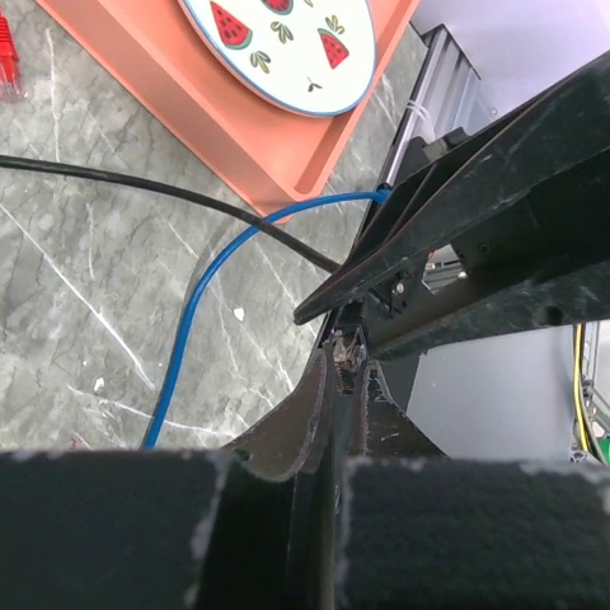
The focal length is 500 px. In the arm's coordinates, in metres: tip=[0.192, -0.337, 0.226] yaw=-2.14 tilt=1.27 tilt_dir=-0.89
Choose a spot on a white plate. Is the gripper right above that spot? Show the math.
White plate: at (304, 54)
Going straight down, the gripper lands at: (104, 398)
Gap right in the picture ≈ 0.103 m
Gap up in the picture ≈ 0.287 m
Picture right, in the arm's axes = (cos(yaw), sin(yaw)) = (cos(-2.14), sin(-2.14)) = (-0.539, -0.842)
Picture up, in the arm's axes = (-sin(yaw), cos(yaw)) = (0.842, -0.539)
Move = gap right × picture right + gap up × picture up = 0.103 × (-0.539, -0.842) + 0.287 × (0.842, -0.539) = (0.186, -0.241) m
Target = tip + move = (0.192, -0.337) + (0.186, -0.241) = (0.378, -0.578) m
Length of the move = √(0.186² + (-0.241)²) = 0.304 m
Lined up (within 0.02 m)? 0.304 ≥ 0.02, so no
